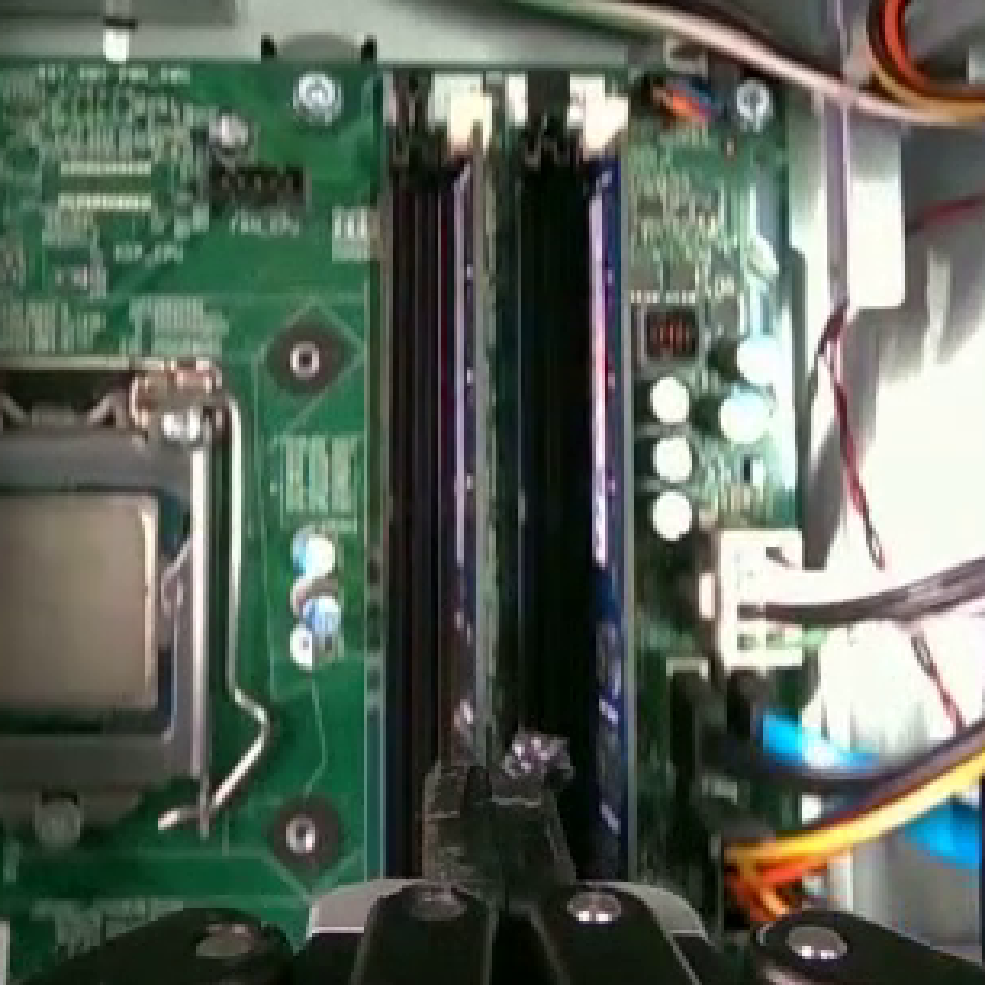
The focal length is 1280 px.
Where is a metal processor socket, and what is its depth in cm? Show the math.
Pixel: (69, 606)
Edges: (85, 357), (89, 821)
Size in the image = sqrt((89 - 85)^2 + (821 - 357)^2) = 464 px
Actual size ≈ 7.2 cm
Distance from the camera = focal length * actual size / size in the image = 1280 * 7.2 / 464 = 19.9 cm
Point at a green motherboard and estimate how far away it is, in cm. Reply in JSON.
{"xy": [159, 239], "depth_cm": 20.9}
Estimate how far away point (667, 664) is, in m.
0.188
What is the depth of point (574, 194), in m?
0.200
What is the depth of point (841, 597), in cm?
17.3
